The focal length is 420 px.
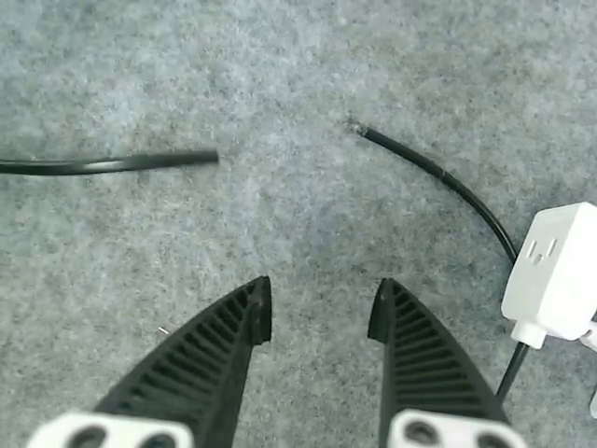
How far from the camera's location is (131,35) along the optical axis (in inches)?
6.93

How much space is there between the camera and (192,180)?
174 millimetres

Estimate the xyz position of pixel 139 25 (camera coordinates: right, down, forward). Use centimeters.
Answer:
(-6.4, -8.1, 17.7)

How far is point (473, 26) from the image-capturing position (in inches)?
7.54

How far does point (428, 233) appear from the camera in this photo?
0.595 feet

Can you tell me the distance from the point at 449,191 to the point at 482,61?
0.202 feet

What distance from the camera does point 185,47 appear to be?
178mm

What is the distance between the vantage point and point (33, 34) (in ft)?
0.565

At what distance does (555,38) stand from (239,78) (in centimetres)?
14.7

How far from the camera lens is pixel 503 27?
19.3cm

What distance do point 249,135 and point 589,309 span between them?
0.142 meters

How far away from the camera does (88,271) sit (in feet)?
0.546

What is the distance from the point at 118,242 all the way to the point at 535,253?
165mm

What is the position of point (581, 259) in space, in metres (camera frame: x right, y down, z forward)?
(0.101, 0.014, 0.150)

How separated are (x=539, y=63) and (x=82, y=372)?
235 millimetres

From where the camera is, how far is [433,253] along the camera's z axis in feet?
0.593

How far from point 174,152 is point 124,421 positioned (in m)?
0.119

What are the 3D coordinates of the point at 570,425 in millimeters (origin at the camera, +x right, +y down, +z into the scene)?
(118, 88, 180)
